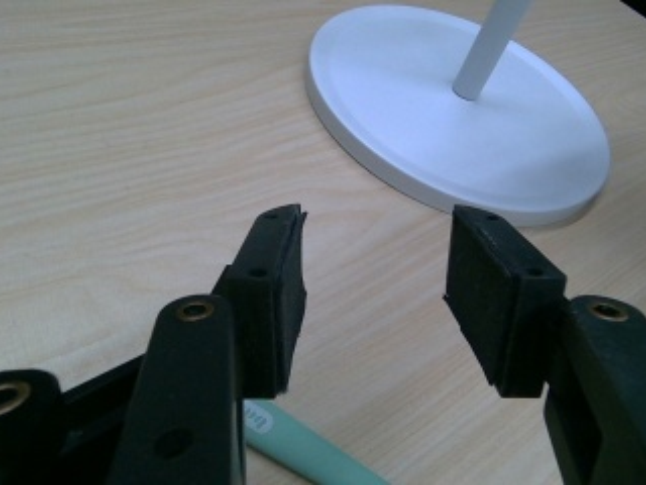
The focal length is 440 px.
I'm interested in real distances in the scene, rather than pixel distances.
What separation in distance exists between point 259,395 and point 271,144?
0.170 meters

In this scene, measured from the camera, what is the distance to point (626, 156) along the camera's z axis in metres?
0.305

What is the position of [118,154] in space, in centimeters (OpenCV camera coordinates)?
(-9.5, -4.1, 20.9)

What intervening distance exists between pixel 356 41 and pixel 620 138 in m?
0.213

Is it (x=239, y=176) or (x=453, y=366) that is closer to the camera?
(x=453, y=366)

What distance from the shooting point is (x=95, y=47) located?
25.1cm

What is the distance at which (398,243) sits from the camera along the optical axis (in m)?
0.212

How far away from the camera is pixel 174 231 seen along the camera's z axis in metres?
0.191

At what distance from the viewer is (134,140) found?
21.7cm

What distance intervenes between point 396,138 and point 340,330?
0.385 ft

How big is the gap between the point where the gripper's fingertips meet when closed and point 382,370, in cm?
7.4

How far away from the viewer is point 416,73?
0.940 ft

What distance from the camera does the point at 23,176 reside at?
0.192m

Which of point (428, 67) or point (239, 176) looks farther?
point (428, 67)

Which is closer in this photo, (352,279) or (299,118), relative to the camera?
(352,279)

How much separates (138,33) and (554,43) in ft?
1.158

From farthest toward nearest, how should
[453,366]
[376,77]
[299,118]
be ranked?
[376,77] → [299,118] → [453,366]

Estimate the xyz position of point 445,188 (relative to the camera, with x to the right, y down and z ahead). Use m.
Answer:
(0.064, -0.028, 0.224)

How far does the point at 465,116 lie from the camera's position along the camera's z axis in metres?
0.269

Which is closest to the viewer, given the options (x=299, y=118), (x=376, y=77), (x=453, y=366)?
(x=453, y=366)

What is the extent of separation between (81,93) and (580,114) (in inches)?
12.41

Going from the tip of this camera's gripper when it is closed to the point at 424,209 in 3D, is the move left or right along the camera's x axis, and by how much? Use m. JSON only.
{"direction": "right", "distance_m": 0.038}

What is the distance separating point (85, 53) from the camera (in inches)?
9.70

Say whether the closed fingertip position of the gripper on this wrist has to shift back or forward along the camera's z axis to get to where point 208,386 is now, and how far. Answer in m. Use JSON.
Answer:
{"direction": "back", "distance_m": 0.054}

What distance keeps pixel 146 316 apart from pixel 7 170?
0.303 ft

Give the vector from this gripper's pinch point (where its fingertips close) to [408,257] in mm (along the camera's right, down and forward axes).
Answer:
(25, 0, 95)

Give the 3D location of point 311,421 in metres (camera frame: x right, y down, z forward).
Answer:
(-0.004, 0.063, 0.156)
